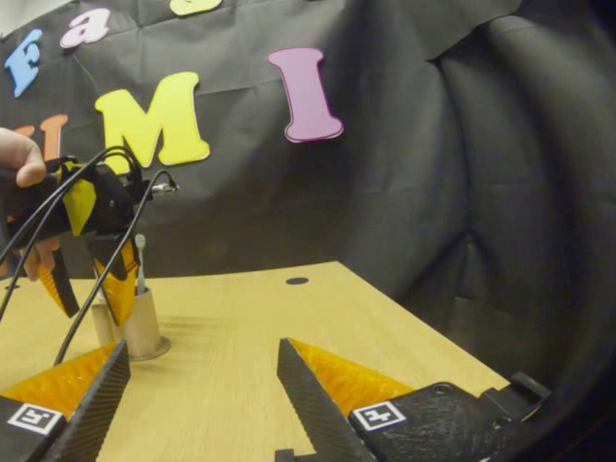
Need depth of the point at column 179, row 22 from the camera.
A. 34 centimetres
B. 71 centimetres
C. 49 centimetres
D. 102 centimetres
B
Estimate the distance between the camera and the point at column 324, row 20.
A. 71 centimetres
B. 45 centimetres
A
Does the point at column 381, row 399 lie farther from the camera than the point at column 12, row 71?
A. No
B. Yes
A
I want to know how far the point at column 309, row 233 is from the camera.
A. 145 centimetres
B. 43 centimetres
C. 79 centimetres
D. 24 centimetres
C
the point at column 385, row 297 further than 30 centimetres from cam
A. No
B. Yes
B
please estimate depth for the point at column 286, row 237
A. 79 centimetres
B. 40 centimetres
A
